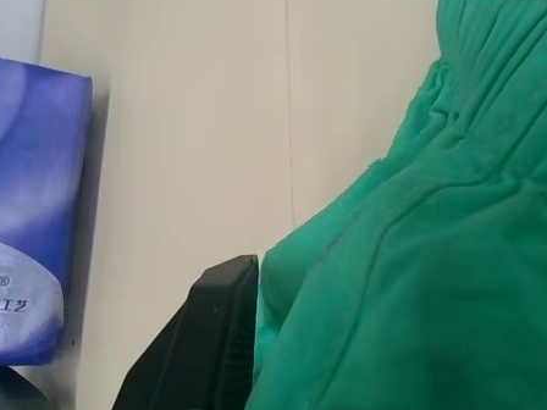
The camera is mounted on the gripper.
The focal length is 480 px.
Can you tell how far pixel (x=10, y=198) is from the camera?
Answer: ~0.376 m
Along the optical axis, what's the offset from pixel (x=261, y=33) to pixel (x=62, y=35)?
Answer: ~0.225 m
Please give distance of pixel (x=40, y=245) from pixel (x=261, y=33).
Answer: ~0.232 m
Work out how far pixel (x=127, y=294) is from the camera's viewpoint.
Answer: ~0.372 m
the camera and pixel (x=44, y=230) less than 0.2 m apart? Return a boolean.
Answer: false
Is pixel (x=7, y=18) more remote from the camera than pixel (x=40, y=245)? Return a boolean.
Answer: true
